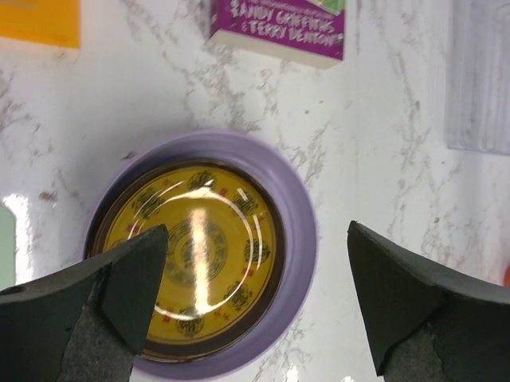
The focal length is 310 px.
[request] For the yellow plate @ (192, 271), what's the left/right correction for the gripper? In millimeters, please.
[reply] left: 51 millimeters
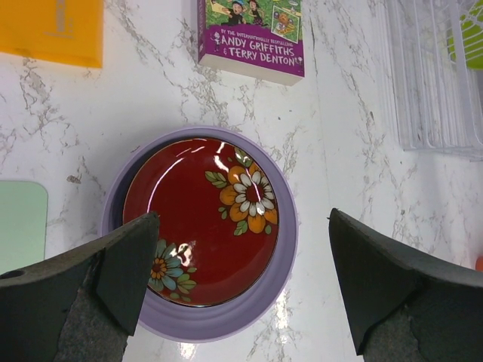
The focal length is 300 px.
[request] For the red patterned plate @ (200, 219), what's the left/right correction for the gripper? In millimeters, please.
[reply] left: 42 millimeters
